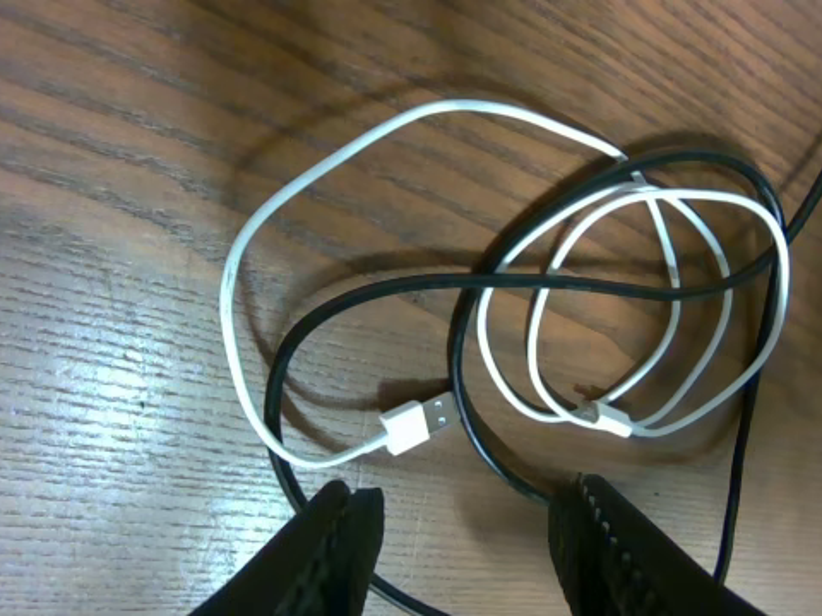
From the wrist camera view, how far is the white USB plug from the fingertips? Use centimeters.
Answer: 8.6
